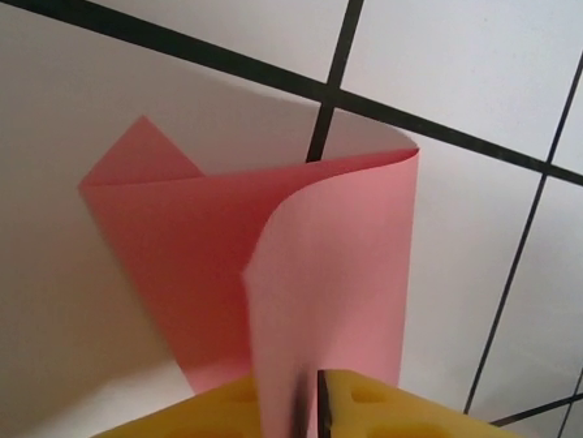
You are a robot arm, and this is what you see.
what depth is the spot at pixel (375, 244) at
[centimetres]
12 centimetres.
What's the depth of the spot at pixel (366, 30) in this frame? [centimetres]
11 centimetres.
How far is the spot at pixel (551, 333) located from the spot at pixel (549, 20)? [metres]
0.13 metres.
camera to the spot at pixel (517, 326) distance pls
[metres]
0.19 metres.
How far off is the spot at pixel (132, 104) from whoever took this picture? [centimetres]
8 centimetres.
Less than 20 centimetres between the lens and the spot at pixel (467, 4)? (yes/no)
Yes.
